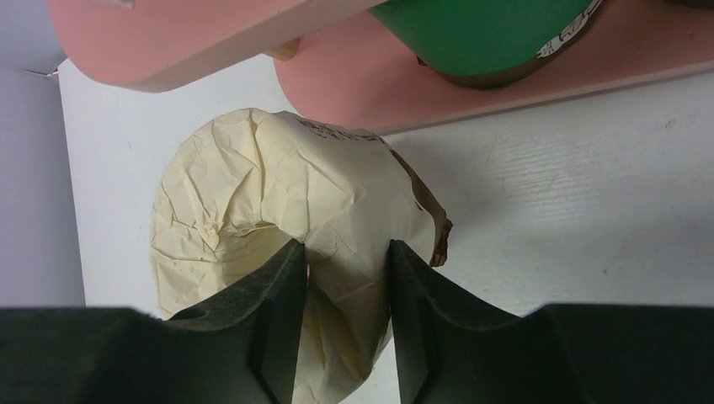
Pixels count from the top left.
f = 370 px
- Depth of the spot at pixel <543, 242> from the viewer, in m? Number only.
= 0.238
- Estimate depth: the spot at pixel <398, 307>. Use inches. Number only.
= 4.3
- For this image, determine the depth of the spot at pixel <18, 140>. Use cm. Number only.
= 59.8
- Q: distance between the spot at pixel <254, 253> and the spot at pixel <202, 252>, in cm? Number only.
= 2.1
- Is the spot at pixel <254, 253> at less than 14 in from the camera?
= Yep.
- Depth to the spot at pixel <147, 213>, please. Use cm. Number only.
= 48.7
